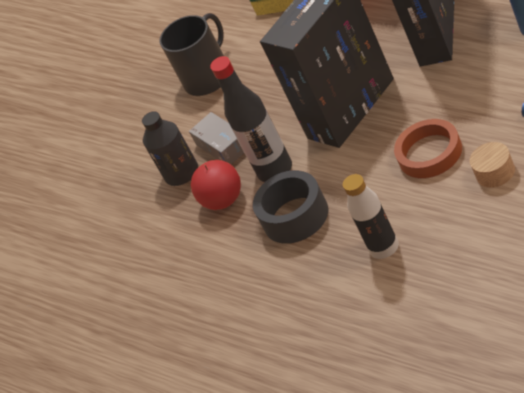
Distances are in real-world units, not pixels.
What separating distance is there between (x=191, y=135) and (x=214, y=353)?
444mm

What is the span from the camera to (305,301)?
2.59 metres

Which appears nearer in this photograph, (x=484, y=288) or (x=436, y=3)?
(x=484, y=288)

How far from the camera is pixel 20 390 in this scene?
8.770 ft

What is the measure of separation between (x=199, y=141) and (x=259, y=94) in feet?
0.45

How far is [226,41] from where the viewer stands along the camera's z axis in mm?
3060

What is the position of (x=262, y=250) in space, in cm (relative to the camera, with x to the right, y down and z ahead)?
(0.1, 8.1, 268.8)

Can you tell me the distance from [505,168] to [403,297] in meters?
0.25

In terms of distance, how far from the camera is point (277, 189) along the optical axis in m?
2.72

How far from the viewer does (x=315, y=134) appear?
9.158ft

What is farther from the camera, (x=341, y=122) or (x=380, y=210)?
(x=341, y=122)

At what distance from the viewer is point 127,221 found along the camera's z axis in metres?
2.84

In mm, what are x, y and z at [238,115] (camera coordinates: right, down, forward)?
(-35, -122, 2685)

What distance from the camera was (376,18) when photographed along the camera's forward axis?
295.8cm

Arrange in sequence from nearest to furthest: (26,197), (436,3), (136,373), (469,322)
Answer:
1. (469,322)
2. (136,373)
3. (436,3)
4. (26,197)

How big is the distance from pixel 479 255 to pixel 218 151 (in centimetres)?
50.5

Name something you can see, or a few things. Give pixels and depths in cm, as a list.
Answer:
- box (217, 138): 284.4 cm

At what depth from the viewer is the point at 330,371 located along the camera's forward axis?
2482 millimetres
